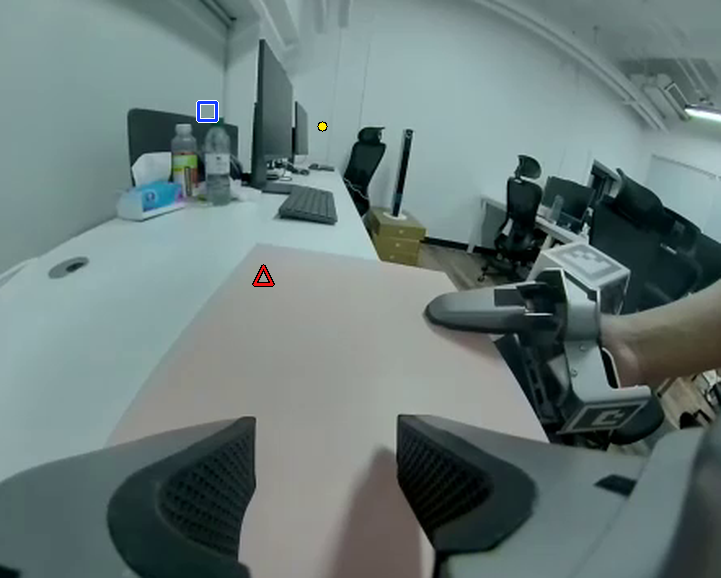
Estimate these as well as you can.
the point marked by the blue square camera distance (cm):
107.9
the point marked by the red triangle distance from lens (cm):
16.6
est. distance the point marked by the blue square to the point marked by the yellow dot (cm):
139.8
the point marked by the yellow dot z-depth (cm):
223.4
